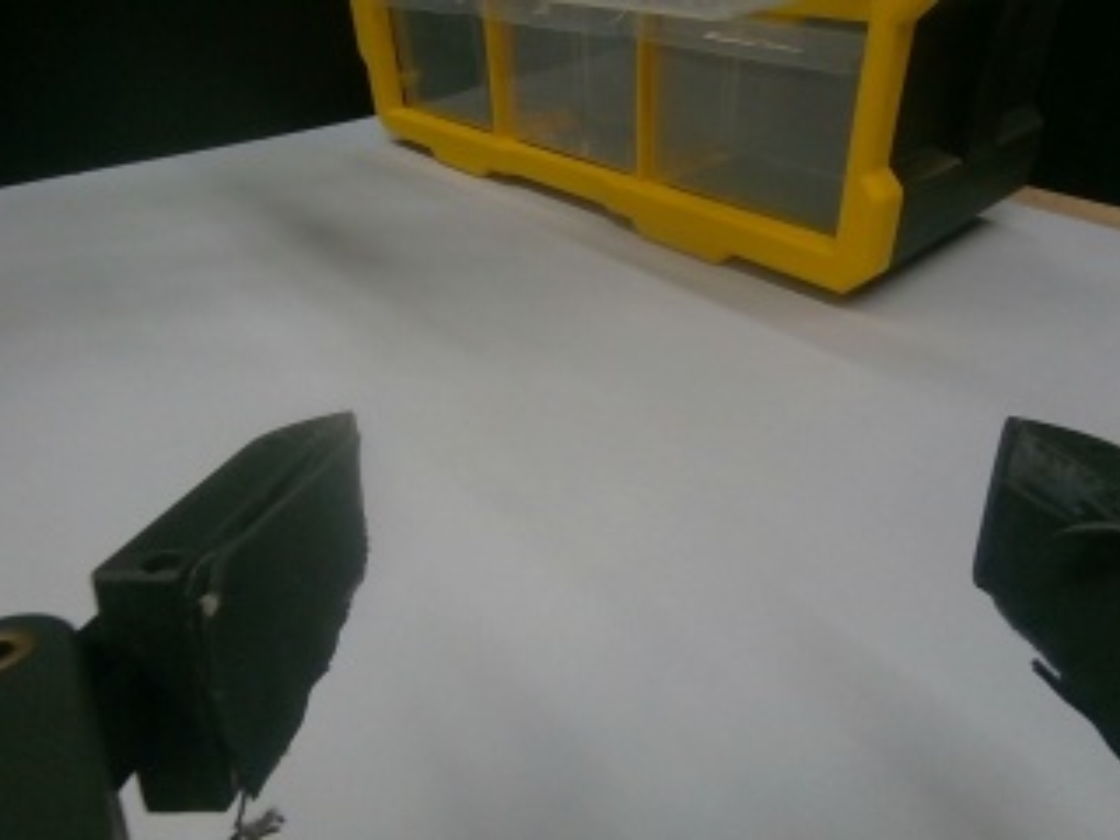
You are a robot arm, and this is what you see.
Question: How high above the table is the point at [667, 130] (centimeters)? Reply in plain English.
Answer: Its height is 5.1 cm.

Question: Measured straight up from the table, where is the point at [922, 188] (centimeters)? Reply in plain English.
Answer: Its height is 4.7 cm.

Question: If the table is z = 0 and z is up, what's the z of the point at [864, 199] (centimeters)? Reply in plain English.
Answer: It's 4.8 cm up.

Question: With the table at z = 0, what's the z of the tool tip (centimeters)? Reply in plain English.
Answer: I'd estimate 8.0 cm.

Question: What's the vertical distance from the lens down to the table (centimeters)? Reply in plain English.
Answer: It's 15.0 cm up.

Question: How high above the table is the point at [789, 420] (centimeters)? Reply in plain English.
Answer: Its height is 0.0 cm.

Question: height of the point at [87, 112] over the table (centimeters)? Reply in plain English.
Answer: It's 3.3 cm up.

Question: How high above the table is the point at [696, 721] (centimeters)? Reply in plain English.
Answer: Its height is 0.0 cm.

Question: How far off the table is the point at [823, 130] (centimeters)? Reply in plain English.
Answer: It's 6.6 cm up.

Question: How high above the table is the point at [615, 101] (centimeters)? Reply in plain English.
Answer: It's 5.9 cm up.

